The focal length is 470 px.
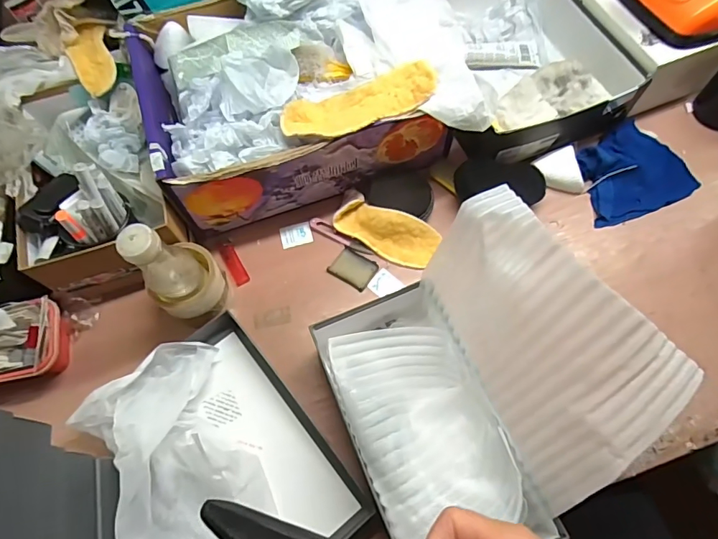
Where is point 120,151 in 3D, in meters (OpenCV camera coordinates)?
(-0.332, -0.164, 0.651)

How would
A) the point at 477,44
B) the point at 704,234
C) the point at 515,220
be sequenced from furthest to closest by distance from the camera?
the point at 477,44 > the point at 704,234 > the point at 515,220

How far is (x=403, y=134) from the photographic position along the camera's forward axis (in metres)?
0.622

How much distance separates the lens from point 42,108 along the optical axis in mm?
747

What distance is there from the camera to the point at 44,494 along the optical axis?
37.8 centimetres

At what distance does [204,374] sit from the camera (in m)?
0.586

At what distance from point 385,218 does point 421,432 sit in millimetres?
287

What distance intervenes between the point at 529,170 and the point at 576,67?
0.196 m

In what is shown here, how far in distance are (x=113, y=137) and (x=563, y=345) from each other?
0.637m

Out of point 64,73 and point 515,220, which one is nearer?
point 515,220

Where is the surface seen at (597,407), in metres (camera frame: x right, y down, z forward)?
(0.205, 0.118, 0.401)

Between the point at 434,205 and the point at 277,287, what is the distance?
0.846 ft

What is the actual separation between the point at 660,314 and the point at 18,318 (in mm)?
842

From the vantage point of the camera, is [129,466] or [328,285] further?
[328,285]

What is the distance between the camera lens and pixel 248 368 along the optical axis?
60.7 centimetres

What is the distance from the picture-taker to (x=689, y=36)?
0.644 m

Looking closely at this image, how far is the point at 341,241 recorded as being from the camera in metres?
0.677

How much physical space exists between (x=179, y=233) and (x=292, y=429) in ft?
0.974

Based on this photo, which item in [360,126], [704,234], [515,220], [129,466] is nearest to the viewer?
[515,220]

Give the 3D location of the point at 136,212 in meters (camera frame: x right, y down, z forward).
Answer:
(-0.319, -0.082, 0.670)

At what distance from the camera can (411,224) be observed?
654 mm

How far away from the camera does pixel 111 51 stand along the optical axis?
68.5 centimetres

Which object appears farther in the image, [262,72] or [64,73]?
[64,73]
